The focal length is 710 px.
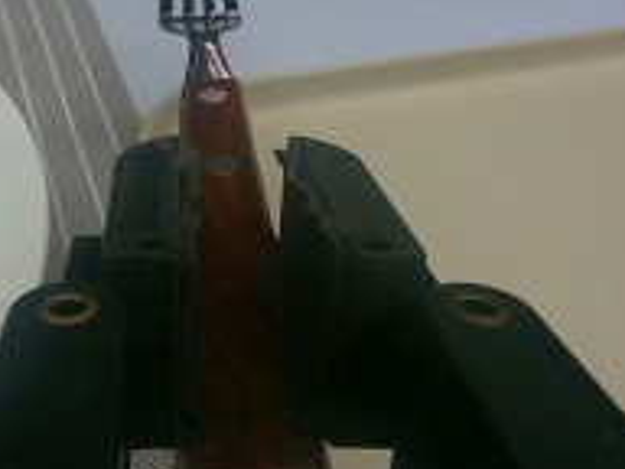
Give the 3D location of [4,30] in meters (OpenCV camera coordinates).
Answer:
(-0.124, -0.082, 0.264)

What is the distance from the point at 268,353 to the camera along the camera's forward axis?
0.298 feet

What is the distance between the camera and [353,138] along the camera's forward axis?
26.1 centimetres

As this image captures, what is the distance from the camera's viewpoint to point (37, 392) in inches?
2.34

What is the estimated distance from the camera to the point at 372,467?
0.183 meters

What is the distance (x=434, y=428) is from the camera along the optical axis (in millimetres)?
71

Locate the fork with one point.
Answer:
[203,56]

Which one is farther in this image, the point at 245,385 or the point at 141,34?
the point at 141,34

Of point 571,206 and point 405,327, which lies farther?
point 571,206

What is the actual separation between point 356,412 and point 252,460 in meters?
0.013

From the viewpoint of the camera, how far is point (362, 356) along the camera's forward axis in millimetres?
83

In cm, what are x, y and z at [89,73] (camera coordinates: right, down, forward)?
(-8.5, -6.2, 25.8)

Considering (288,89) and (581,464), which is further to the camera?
(288,89)

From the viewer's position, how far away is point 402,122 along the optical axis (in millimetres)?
274

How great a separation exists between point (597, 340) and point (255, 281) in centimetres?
15.9

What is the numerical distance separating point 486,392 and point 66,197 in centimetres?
17.9

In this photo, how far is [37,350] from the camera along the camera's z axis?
0.065m
